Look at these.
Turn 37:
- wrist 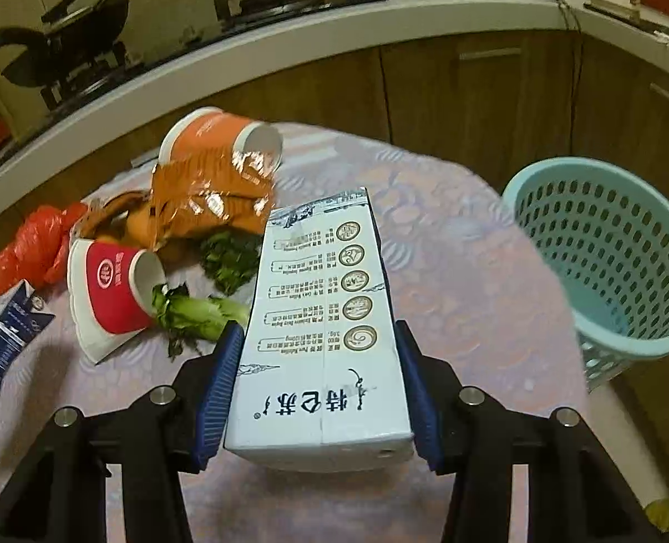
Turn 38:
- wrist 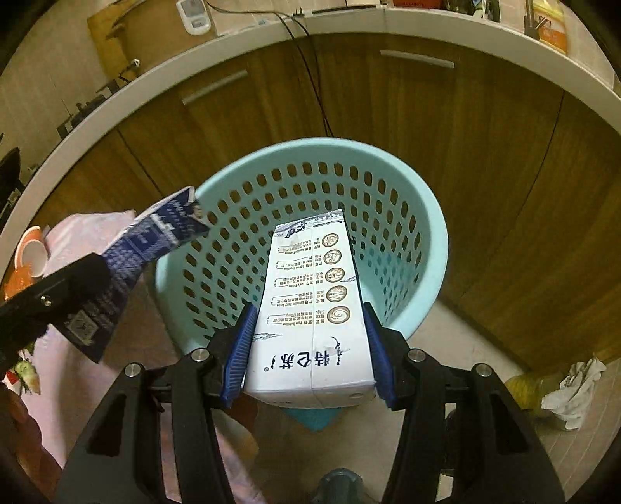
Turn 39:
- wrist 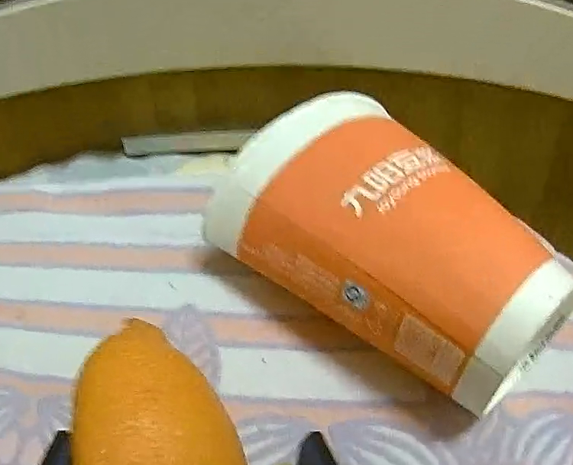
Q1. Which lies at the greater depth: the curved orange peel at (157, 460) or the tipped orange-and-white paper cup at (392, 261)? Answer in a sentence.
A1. Given the curved orange peel at (157, 460) and the tipped orange-and-white paper cup at (392, 261), the farther one from the lens is the tipped orange-and-white paper cup.

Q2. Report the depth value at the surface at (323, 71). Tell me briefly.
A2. The surface at (323, 71) sits 236 mm from the camera.

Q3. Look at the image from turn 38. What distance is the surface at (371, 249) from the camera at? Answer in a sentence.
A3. Relative to the camera, the surface at (371, 249) sits at a depth of 337 mm.

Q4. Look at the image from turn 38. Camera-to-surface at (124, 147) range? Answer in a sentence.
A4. The camera is separated from the surface at (124, 147) by 302 mm.

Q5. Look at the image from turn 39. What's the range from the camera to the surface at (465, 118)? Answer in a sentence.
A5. Relative to the camera, the surface at (465, 118) sits at a depth of 254 mm.

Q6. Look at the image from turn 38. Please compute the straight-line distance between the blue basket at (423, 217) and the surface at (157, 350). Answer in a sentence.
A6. The blue basket at (423, 217) and the surface at (157, 350) are 228 mm apart.

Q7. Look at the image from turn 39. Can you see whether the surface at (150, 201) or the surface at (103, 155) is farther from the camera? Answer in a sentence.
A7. Comparing the surface at (150, 201) with the surface at (103, 155), the object at greater depth is the surface at (103, 155).

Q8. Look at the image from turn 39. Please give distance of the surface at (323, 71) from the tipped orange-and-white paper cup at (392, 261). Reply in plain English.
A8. Straight-line distance, the surface at (323, 71) to the tipped orange-and-white paper cup at (392, 261): 140 mm.

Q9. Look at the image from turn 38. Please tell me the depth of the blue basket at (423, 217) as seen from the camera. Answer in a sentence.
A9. The blue basket at (423, 217) lies at roughly 182 mm from the camera.

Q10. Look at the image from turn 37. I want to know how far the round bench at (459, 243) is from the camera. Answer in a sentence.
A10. Relative to the camera, the round bench at (459, 243) sits at a depth of 225 mm.

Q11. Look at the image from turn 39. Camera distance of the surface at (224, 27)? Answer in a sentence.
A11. The distance from the camera to the surface at (224, 27) is 211 mm.

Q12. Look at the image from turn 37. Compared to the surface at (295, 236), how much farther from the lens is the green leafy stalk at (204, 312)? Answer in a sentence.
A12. Relative to the surface at (295, 236), the green leafy stalk at (204, 312) is further back by 46 mm.

